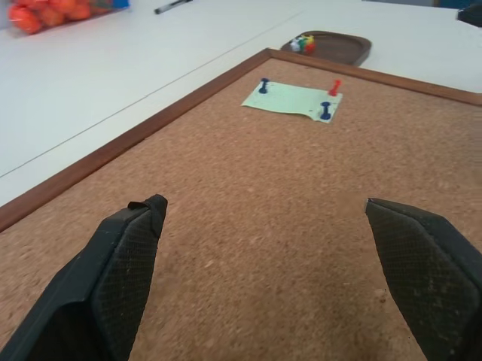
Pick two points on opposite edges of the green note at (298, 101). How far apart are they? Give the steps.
Physical size ≈ 7.5 cm
Endpoints: (251, 93), (336, 108)
Size in pixels = sqrt((336 - 251)^2 + (108 - 93)^2) = 86 px
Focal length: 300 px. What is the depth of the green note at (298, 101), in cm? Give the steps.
Distance from the camera = focal length * physical size / size in pixels = 300 * 7.5 / 86 = 26.2 cm
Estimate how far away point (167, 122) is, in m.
0.241
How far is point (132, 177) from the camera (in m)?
0.195
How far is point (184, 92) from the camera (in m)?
0.305
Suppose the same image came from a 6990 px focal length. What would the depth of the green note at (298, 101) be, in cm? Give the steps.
Distance from the camera = focal length * physical size / size in pixels = 6990 * 7.5 / 86 = 609.6 cm
